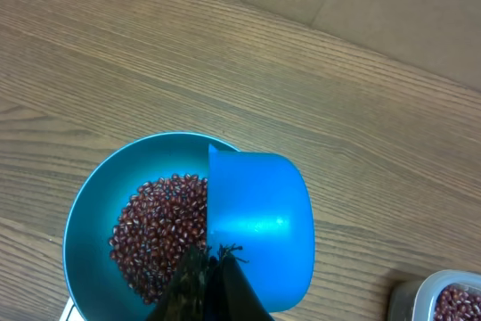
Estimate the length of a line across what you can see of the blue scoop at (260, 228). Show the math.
Physical span ~ 4.2 cm
Edge pixels: (207, 227), (313, 230)
Span in the image = sqrt((313 - 207)**2 + (230 - 227)**2) = 106 px
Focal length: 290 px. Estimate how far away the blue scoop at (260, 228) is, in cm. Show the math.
Distance = focal length * physical span / span in the image = 290 * 4.2 / 106 = 11.5 cm
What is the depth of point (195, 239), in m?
0.26
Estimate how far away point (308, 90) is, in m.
0.38
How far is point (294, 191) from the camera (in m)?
0.12
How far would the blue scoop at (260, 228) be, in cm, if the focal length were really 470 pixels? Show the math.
Distance = focal length * physical span / span in the image = 470 * 4.2 / 106 = 18.6 cm
